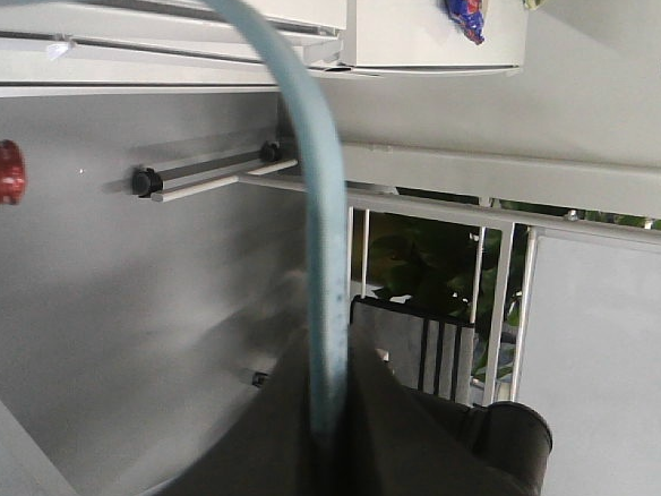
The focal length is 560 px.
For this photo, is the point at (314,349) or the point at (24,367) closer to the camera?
The point at (314,349) is the nearer one.
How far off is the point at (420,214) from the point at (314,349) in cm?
About 113.2 centimeters, straight-line.
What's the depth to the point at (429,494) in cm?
Roughly 6.4 centimeters.
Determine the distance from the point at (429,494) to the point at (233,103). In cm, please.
Around 144.8 centimeters, point to point.
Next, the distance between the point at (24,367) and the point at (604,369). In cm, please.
Just about 113.1 centimeters.
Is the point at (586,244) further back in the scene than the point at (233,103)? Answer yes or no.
no
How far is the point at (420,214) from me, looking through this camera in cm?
Looks like 120.4 centimeters.
